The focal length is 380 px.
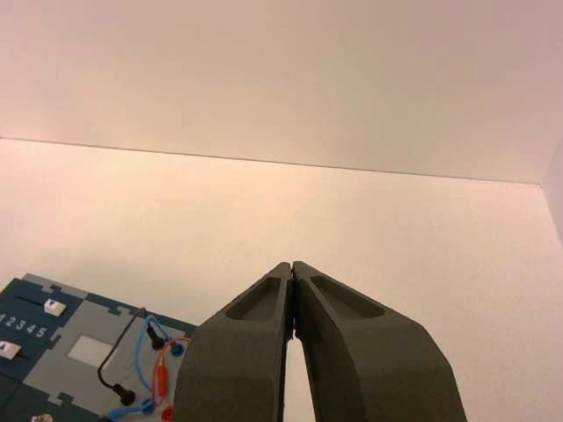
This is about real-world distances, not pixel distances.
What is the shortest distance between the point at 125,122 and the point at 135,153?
0.067 meters

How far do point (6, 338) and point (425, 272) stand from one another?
51.6 centimetres

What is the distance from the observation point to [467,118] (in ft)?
1.877

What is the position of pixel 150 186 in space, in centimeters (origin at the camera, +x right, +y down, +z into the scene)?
(-24.3, -4.5, 69.0)

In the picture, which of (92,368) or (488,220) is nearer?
(92,368)

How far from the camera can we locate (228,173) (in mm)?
702

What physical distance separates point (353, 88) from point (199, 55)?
0.827 feet

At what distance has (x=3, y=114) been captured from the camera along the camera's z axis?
31.39 inches

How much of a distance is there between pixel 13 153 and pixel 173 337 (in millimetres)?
693

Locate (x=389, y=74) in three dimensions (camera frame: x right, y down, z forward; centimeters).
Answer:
(15.8, -20.1, 55.3)

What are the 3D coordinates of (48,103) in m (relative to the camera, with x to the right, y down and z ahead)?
(-0.474, -0.220, 0.744)

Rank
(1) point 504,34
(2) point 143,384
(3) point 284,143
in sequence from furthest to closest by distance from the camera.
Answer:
(3) point 284,143 > (1) point 504,34 > (2) point 143,384

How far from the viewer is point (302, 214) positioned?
2.019ft

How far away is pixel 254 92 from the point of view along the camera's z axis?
0.624 metres

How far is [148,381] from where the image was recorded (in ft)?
1.155

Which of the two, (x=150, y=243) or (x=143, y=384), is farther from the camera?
(x=150, y=243)

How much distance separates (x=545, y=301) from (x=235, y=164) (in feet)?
1.738

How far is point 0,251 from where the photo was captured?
1.968 feet

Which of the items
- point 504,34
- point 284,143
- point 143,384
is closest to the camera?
point 143,384

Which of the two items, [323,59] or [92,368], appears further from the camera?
[323,59]

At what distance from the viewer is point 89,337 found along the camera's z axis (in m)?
0.389

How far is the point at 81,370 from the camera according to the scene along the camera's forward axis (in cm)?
36.5

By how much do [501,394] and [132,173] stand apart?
0.674 meters
